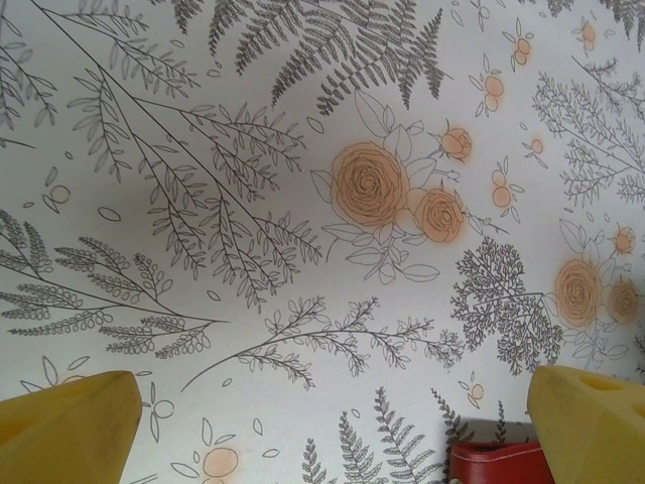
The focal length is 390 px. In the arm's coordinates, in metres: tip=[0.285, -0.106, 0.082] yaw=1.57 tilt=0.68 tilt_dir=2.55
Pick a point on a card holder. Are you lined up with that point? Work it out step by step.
Card holder: at (499, 462)
Where the gripper would land if lowered straight down: (261, 345)
Offset right in the image ≈ 0.105 m
Offset up in the image ≈ -0.059 m
Image right, in the arm's axes = (cos(yaw), sin(yaw)) = (cos(1.57), sin(1.57)) = (0.001, 1.000)
Image up, in the arm's axes = (-sin(yaw), cos(yaw)) = (-1.000, 0.001)
Move = offset right × image right + offset up × image up = 0.105 × (0.001, 1.000) + (-0.059) × (-1.000, 0.001) = (0.059, 0.105) m
Target = tip + move = (0.285, -0.106) + (0.059, 0.105) = (0.344, -0.001) m
Length of the move = √(0.059² + 0.105²) = 0.120 m
Lined up (within 0.02 m)? 0.120 ≥ 0.02, so no
